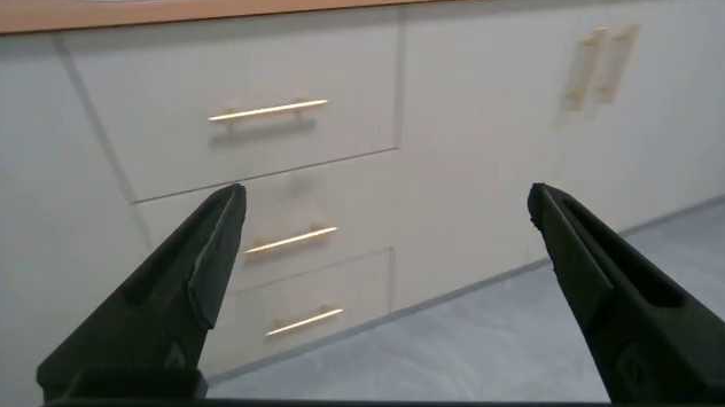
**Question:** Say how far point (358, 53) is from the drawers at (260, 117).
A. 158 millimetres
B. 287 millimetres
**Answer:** A

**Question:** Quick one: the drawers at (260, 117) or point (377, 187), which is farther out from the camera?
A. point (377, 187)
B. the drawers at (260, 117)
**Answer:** A

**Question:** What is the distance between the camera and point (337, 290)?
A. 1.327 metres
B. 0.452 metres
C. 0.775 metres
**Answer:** C

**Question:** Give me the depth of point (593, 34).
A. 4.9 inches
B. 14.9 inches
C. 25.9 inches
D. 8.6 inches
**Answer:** C

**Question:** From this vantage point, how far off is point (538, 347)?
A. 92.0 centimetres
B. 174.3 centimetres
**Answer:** A

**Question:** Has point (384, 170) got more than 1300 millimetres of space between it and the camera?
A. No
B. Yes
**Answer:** A

